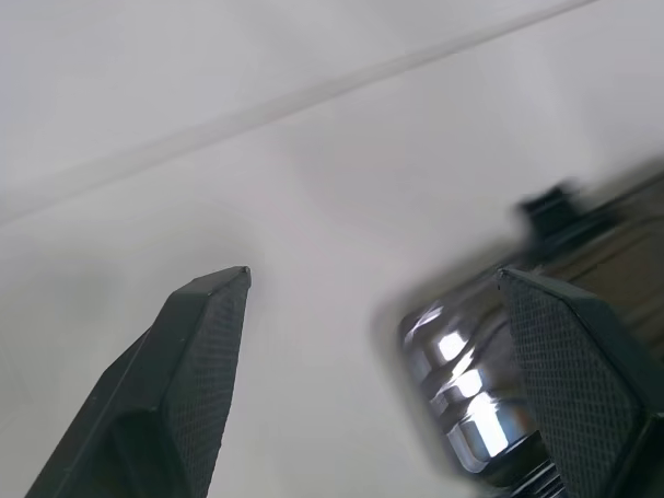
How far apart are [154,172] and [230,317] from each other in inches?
3.93

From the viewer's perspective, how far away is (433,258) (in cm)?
18.8

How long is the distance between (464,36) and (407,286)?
0.128m

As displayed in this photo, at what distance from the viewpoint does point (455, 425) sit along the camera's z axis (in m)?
0.180

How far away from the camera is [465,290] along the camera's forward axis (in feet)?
0.623

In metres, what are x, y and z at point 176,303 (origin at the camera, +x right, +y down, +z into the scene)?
(-0.027, 0.009, 0.075)

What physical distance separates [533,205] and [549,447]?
0.476 ft

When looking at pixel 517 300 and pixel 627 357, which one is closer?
pixel 627 357

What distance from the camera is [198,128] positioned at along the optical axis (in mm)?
172

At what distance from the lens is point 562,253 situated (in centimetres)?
19.4

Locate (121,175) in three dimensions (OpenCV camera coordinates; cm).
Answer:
(-7.9, -2.8, 16.1)

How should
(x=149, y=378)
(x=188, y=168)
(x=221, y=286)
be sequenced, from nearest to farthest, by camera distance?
1. (x=149, y=378)
2. (x=221, y=286)
3. (x=188, y=168)

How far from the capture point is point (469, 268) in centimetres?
19.2

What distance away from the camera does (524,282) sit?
0.091 metres

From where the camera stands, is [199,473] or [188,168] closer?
[199,473]

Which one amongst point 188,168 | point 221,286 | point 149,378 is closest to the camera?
point 149,378

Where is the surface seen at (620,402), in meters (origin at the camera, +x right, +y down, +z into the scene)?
(0.041, 0.022, 0.061)

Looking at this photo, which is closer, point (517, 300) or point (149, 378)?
point (149, 378)

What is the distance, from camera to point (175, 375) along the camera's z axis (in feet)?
0.203

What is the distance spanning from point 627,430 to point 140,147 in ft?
0.555

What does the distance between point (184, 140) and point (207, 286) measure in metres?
0.105

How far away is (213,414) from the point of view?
0.076 metres

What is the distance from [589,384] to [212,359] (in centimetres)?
6.2
